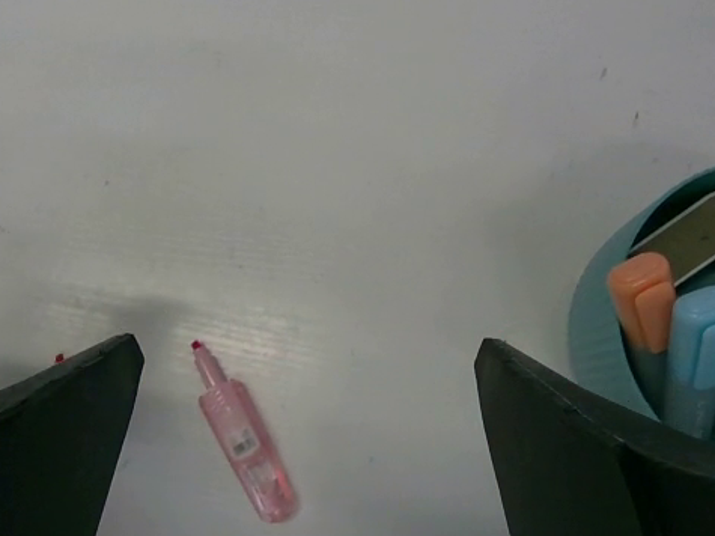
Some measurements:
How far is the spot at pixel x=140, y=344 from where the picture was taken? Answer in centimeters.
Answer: Roughly 35.7 cm.
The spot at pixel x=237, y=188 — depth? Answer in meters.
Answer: Roughly 0.378 m.
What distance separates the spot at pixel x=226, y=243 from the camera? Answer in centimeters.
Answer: Roughly 37.0 cm.
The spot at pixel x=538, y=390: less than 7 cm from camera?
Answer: No.
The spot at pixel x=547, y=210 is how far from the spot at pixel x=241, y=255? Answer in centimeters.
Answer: Roughly 19.0 cm.
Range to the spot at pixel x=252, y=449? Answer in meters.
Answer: Roughly 0.328 m.
